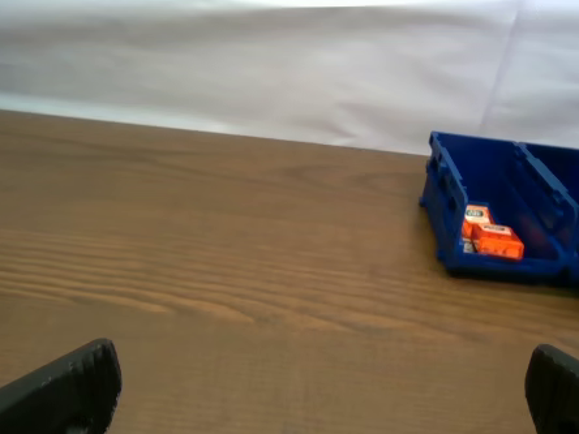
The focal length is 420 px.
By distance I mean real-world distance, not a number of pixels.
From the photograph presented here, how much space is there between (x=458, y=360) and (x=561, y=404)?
0.813ft

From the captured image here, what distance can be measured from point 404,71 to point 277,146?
0.20m

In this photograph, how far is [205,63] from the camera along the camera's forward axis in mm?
576

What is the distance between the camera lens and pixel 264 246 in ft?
1.32

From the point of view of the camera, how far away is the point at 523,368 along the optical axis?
297mm

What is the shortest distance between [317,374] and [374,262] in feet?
0.46

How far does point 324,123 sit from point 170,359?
16.04 inches

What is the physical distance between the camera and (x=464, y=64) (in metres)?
0.53

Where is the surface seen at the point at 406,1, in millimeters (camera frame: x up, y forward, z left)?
(263, 505, -143)

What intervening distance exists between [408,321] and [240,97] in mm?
398

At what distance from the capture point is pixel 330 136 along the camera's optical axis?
60.9cm

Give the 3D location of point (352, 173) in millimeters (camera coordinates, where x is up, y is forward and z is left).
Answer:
(55, 540, -82)

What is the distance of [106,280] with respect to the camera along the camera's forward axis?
35.0 centimetres

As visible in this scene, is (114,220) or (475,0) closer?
(114,220)

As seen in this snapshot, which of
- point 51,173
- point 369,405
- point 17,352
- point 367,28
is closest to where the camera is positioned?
point 369,405

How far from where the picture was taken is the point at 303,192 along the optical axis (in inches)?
19.35

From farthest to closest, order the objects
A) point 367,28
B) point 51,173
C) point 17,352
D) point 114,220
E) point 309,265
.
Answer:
point 367,28
point 51,173
point 114,220
point 309,265
point 17,352

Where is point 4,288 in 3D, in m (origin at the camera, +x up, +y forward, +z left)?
(-0.055, 0.336, 0.218)

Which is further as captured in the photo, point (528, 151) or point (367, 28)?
point (367, 28)

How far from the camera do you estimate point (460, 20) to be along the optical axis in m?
0.51

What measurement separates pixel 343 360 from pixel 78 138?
0.47 metres

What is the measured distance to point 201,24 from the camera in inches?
21.63
